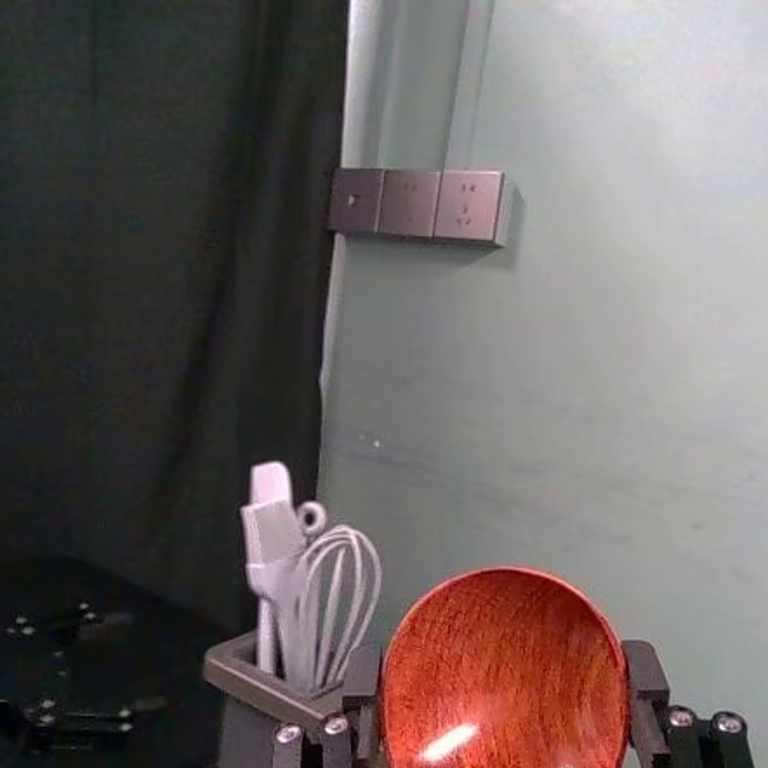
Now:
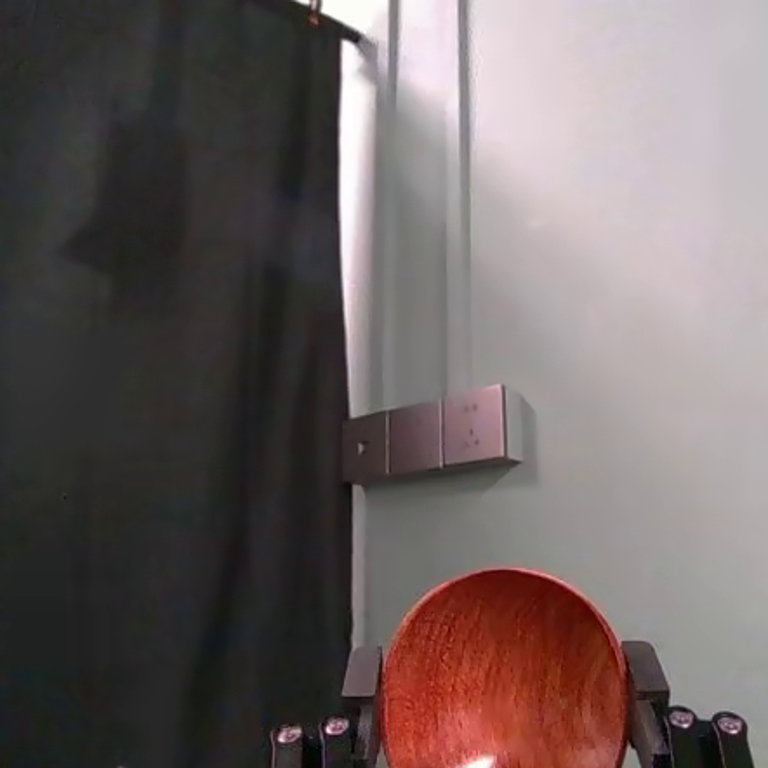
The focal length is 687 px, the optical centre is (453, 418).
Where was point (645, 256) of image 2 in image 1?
[664, 77]
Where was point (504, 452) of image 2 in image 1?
[492, 237]
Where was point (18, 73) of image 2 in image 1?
out of view
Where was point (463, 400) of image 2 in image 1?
[461, 178]
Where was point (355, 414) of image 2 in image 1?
[346, 165]
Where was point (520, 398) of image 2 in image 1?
[515, 188]
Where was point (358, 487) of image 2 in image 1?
[341, 236]
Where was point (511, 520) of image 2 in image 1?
[484, 297]
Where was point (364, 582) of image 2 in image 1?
[335, 326]
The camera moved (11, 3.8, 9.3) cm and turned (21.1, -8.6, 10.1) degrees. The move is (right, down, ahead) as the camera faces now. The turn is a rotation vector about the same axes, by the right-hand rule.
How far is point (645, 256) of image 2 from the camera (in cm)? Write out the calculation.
Match in image 1: (664, 77)
Lens distortion: small
Without the rotation = (664, 77) rotated by (-21.1, 8.6, -10.1) degrees = (713, 307)
Disparity in x = 713 − 645 = 68 px
Pixels from centre = 713 − 453 = 260 px
Depth = (focal length × move right − pixels from centre × move ahead) ÷ disparity = (687 × 11 − 260 × 9.3) ÷ 68 = (7557 − 2418) ÷ 68 = 5139 ÷ 68 = 75.6 cm
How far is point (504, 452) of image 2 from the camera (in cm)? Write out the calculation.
Match in image 1: (492, 237)
Lens distortion: small
Without the rotation = (492, 237) rotated by (-21.1, 8.6, -10.1) degrees = (585, 479)
Disparity in x = 585 − 504 = 81 px
Pixels from centre = 585 − 453 = 132 px
Depth = (focal length × move right − pixels from centre × move ahead) ÷ disparity = (687 × 11 − 132 × 9.3) ÷ 81 = (7557 − 1227.6) ÷ 81 = 6329.4 ÷ 81 = 78.1 cm
